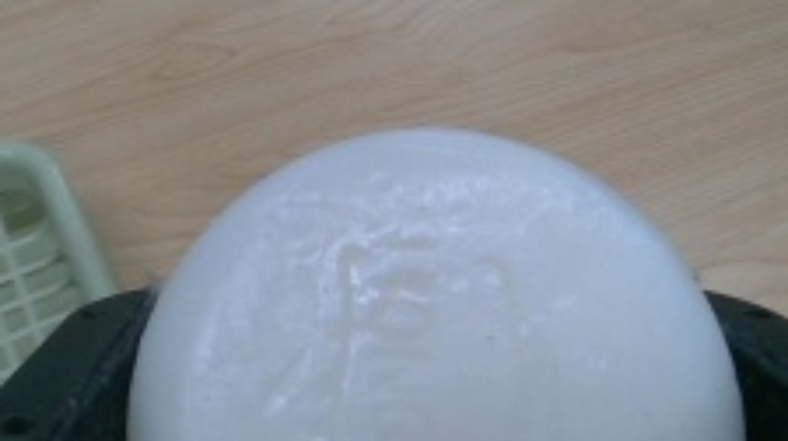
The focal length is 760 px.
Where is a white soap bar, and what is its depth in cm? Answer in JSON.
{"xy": [439, 428], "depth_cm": 7.0}
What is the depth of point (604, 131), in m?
0.270
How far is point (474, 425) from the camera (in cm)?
7.0
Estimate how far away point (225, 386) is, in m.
0.073
